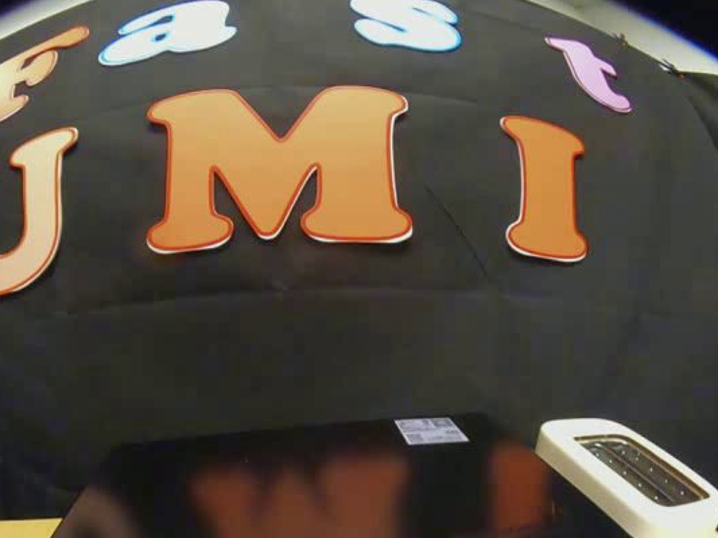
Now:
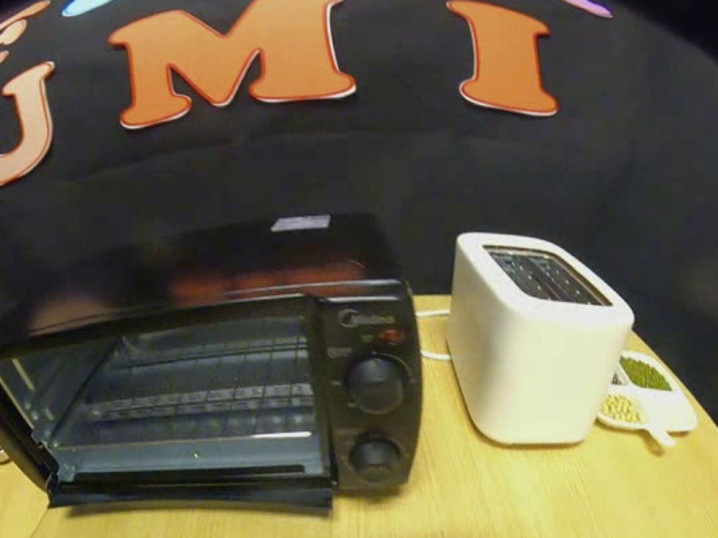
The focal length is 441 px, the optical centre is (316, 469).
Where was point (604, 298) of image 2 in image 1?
[696, 487]
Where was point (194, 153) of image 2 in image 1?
[226, 299]
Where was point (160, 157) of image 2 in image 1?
[186, 299]
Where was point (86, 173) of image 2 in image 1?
[92, 305]
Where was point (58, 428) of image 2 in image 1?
out of view
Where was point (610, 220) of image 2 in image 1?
[621, 372]
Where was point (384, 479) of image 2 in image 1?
out of view
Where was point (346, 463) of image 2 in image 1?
out of view
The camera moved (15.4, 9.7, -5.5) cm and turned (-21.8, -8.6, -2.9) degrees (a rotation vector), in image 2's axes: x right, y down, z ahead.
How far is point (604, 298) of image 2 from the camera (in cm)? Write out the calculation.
In image 1: (696, 487)
Lens distortion: too large to triangulate
Depth by eye ≈ 28.1 cm
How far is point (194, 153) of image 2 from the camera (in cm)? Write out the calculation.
In image 1: (226, 299)
Lens distortion: too large to triangulate
Depth by eye ≈ 46.9 cm
